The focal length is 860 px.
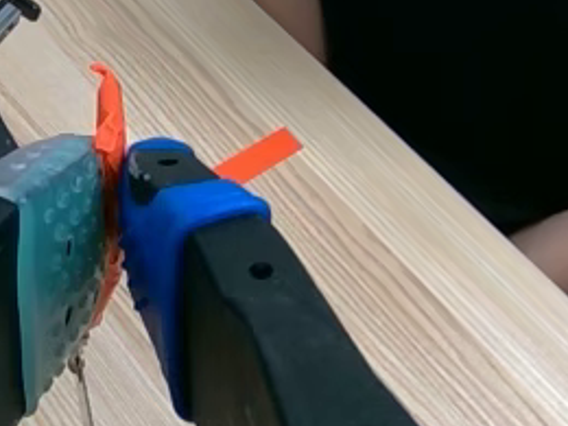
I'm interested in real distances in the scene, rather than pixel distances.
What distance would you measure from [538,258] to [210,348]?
2.194ft

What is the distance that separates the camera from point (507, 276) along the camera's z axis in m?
0.55

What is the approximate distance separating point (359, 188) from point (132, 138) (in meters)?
0.15

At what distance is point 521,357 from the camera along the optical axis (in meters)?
0.52

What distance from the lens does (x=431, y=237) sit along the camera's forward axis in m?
0.55

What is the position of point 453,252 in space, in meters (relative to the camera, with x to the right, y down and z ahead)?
(0.104, 0.024, 0.552)

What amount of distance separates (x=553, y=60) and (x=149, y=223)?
0.56 metres

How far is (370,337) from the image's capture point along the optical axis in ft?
1.67

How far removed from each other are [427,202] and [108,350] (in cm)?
23.1

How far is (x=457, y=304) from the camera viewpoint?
531 mm

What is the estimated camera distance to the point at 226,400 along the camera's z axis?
8.8cm

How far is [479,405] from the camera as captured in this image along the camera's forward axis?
0.50m

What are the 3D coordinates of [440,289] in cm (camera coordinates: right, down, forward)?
(9.3, 4.5, 53.4)

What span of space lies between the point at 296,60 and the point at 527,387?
263mm

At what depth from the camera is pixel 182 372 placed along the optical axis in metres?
0.11

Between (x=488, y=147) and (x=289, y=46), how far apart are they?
0.640ft

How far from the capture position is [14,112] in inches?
20.55

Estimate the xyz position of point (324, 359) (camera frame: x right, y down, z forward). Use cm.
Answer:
(0.3, 1.3, 7.7)
